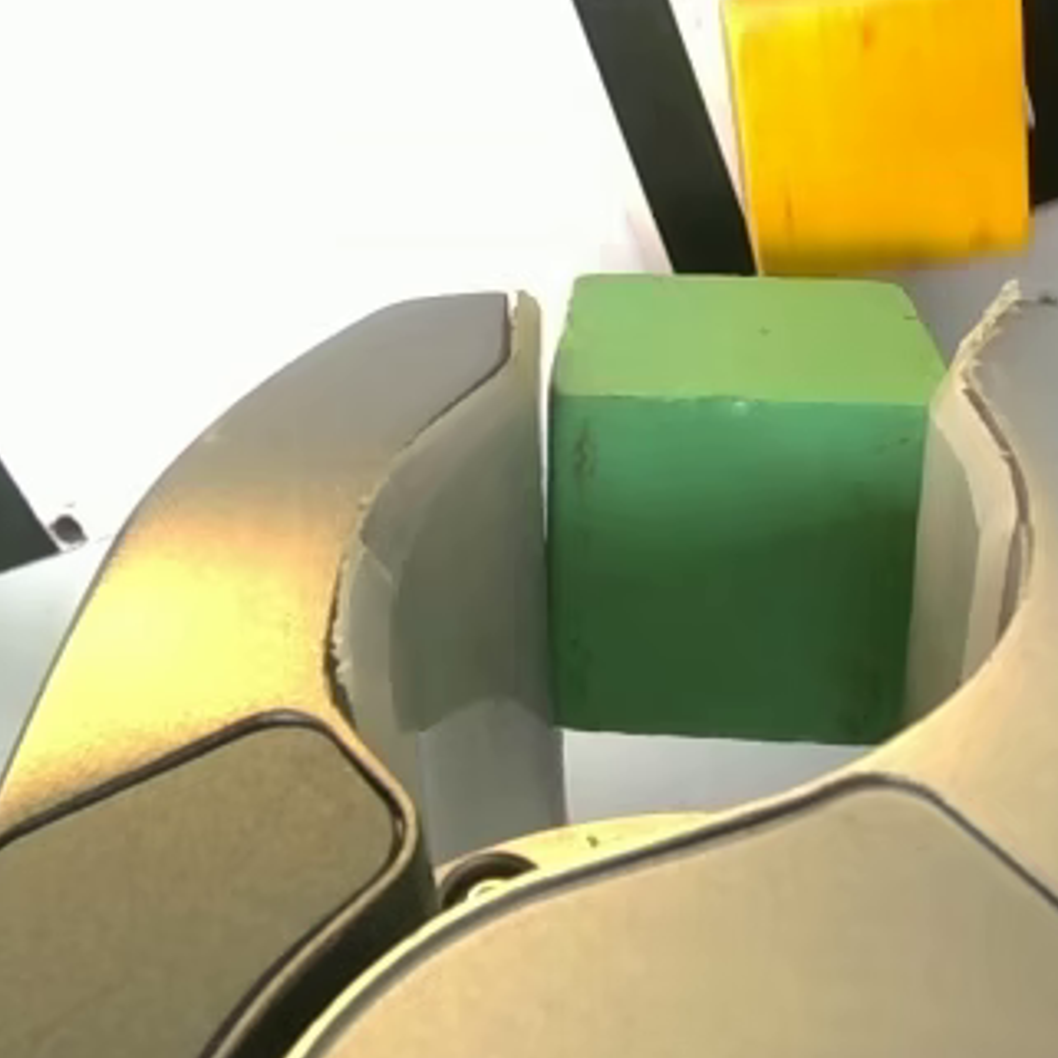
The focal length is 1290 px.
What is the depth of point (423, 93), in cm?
26.9
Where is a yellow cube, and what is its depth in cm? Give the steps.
Position in the image: (871, 74)
Endpoints: (740, 129), (1022, 97)
Apparent size = sqrt((1022 - 740)^2 + (129 - 97)^2) = 284 px
Physical size: about 4.0 cm
Depth = focal length * physical size / apparent size = 1290 * 4.0 / 284 = 18.2 cm
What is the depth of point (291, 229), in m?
0.283
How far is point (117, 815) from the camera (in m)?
0.070
